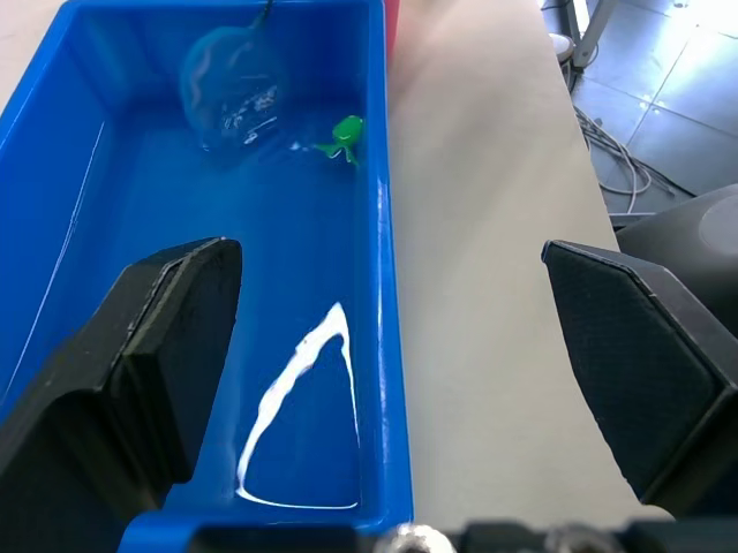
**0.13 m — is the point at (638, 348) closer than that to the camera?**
yes

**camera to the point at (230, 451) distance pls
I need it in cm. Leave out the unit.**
20.2

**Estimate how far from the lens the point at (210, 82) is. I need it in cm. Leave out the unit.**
26.7

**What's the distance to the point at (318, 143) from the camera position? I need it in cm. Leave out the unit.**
28.4

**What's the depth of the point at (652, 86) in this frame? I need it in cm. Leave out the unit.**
128.3

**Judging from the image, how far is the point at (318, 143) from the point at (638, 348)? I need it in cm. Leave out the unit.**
24.6

